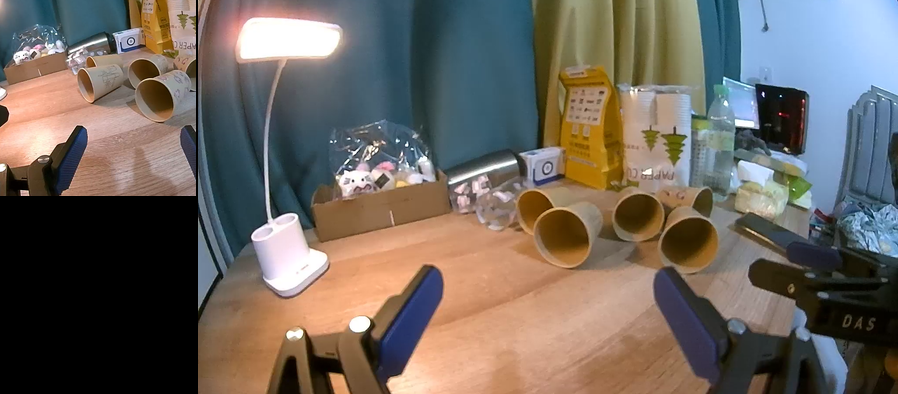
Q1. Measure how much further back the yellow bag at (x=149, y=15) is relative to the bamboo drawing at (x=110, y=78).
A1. 0.122 metres

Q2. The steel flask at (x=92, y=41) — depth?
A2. 0.549 metres

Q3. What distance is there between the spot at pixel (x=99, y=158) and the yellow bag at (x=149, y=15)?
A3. 0.448 metres

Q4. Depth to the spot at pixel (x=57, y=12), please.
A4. 0.552 metres

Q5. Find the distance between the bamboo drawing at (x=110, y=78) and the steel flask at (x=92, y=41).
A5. 0.279 metres

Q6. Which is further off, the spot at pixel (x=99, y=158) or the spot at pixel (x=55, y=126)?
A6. the spot at pixel (x=55, y=126)

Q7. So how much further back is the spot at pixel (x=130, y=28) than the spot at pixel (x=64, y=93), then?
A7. 0.185 metres

